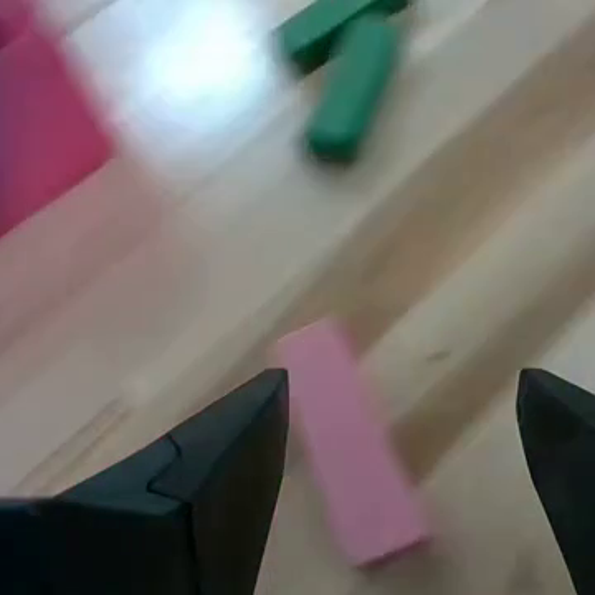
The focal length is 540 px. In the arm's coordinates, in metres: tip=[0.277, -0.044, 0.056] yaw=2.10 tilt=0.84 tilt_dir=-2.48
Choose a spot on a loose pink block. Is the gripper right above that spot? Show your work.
Loose pink block: at (349, 445)
Where the gripper would land: (425, 464)
Error right in the picture ≈ -0.022 m
Error up in the picture ≈ 0.004 m
Picture right, in the arm's axes = (cos(yaw), sin(yaw)) = (cos(2.10), sin(2.10)) = (-0.505, 0.863)
Picture up, in the arm's axes = (-sin(yaw), cos(yaw)) = (-0.863, -0.505)
Move = error right × picture right + error up × picture up = -0.022 × (-0.505, 0.863) + 0.004 × (-0.863, -0.505) = (0.008, -0.021) m
New position = tip + move = (0.277, -0.044) + (0.008, -0.021) = (0.285, -0.065) m
Length of the move = √(0.008² + (-0.021)²) = 0.022 m
Lined up (within 0.02 m)? 0.022 ≥ 0.02, so no
